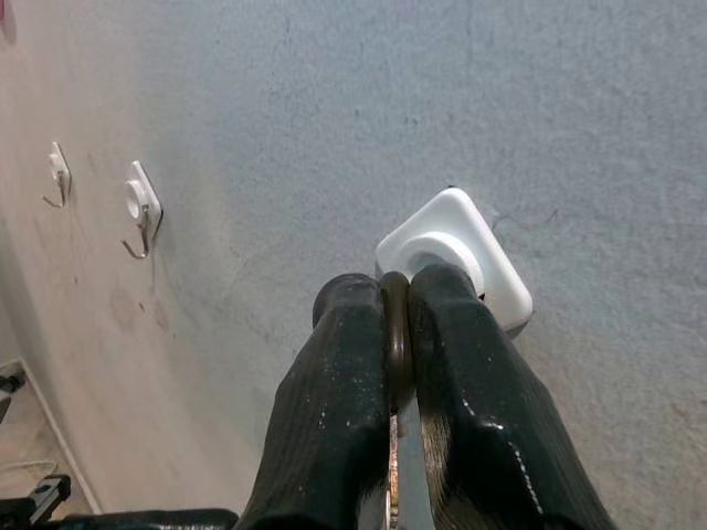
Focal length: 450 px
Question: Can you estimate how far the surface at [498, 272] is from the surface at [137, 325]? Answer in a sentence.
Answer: The estimated distance from the surface at [498, 272] to the surface at [137, 325] is 36.1 centimeters.

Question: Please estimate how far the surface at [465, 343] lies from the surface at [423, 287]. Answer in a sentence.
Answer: The direct distance between the surface at [465, 343] and the surface at [423, 287] works out to 2.9 centimeters.

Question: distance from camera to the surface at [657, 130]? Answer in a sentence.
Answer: The photo places the surface at [657, 130] at a depth of 8.2 centimeters.

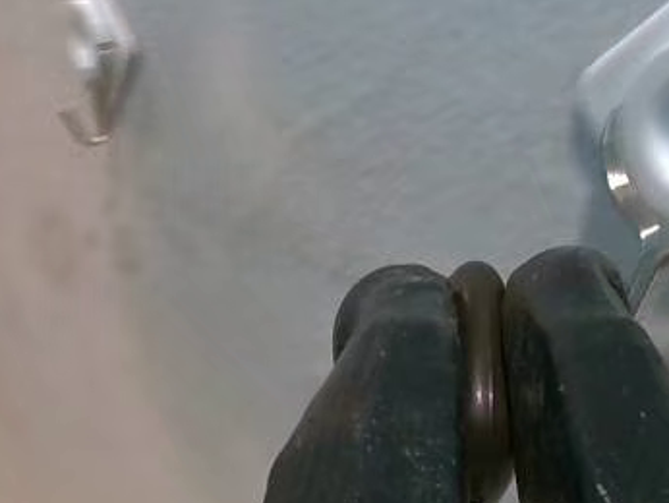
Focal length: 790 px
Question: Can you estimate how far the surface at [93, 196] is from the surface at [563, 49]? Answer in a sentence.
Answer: The estimated distance from the surface at [93, 196] to the surface at [563, 49] is 24.7 centimeters.

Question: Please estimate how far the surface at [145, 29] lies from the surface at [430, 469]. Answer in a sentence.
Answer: The direct distance between the surface at [145, 29] and the surface at [430, 469] works out to 22.2 centimeters.

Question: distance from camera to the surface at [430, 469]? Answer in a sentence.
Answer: The photo places the surface at [430, 469] at a depth of 6.0 centimeters.

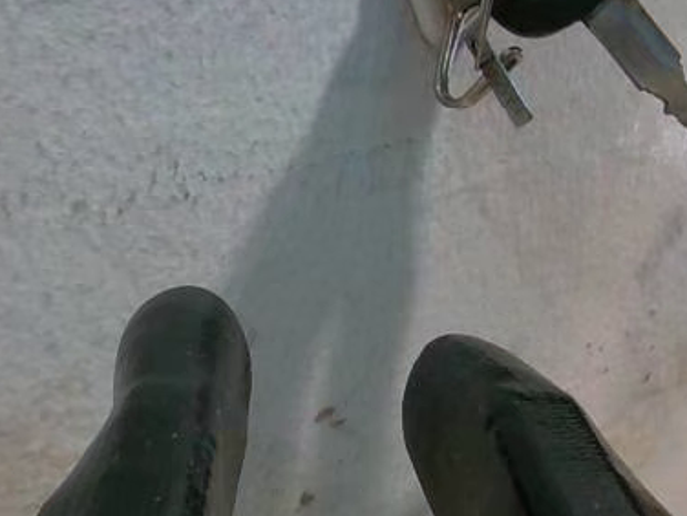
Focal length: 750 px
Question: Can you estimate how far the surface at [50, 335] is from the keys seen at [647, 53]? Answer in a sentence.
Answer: The estimated distance from the surface at [50, 335] to the keys seen at [647, 53] is 13.2 centimeters.

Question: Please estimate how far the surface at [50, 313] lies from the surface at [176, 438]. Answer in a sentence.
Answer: The direct distance between the surface at [50, 313] and the surface at [176, 438] works out to 8.6 centimeters.

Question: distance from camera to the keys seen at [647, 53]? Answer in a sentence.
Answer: The photo places the keys seen at [647, 53] at a depth of 15.5 centimeters.

